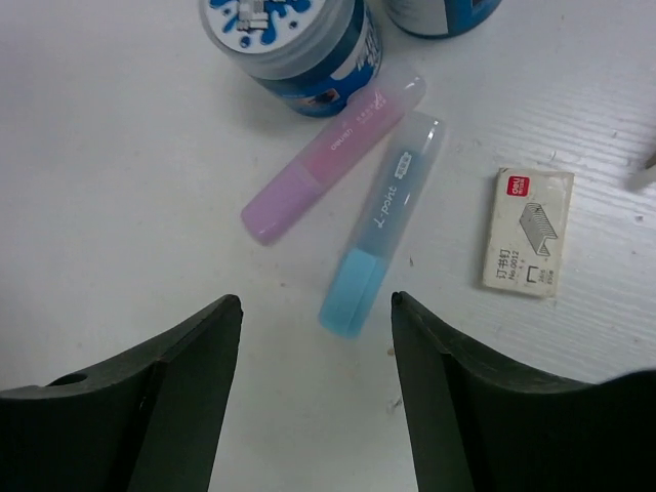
Q1. In top-left-origin pixel coordinates, is the y of the light blue marker at pixel (381, 231) minus the y of the jar positive or negative?
A: negative
B: positive
A1. B: positive

Q2. Going left to right through the image, is the light blue marker at pixel (381, 231) the first of the jar and the light blue marker at pixel (381, 231) you would count?
A: no
B: yes
A2. A: no

Q3. In a NumPy image array indexed as img[row, col] with row 0 at the top, is the row index of the jar smaller than that of the pink marker at pixel (333, 154)?
A: no
B: yes
A3. B: yes

Q4. A vertical partition drawn in the image halfway between the light blue marker at pixel (381, 231) and the jar splits the picture in two. Which part holds the jar: left or right?
A: right
B: left
A4. B: left

Q5. Discarding the one that sits higher in the picture, which of the light blue marker at pixel (381, 231) or the pink marker at pixel (333, 154) is kept?
A: the light blue marker
B: the pink marker
A5. A: the light blue marker

